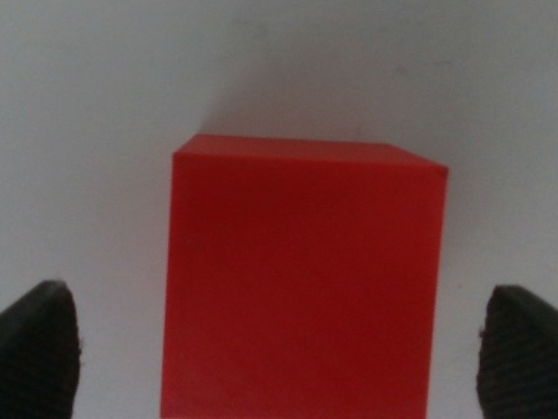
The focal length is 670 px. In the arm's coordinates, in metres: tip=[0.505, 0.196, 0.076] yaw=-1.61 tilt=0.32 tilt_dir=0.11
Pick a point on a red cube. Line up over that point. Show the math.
Red cube: pixel (307, 217)
Going straight down, the gripper lands at: (280, 315)
Offset right in the picture ≈ 0.005 m
Offset up in the picture ≈ 0.019 m
Picture right, in the arm's axes = (cos(yaw), sin(yaw)) = (cos(-1.61), sin(-1.61)) = (-0.039, -0.999)
Picture up, in the arm's axes = (-sin(yaw), cos(yaw)) = (0.999, -0.039)
Move = offset right × picture right + offset up × picture up = 0.005 × (-0.039, -0.999) + 0.019 × (0.999, -0.039) = (0.019, -0.006) m
Goal = tip + move = (0.505, 0.196) + (0.019, -0.006) = (0.524, 0.190) m
Length of the move = √(0.019² + (-0.006)²) = 0.01992 m
Already lined up (within 0.02 m)? 0.01992 < 0.02, so yes
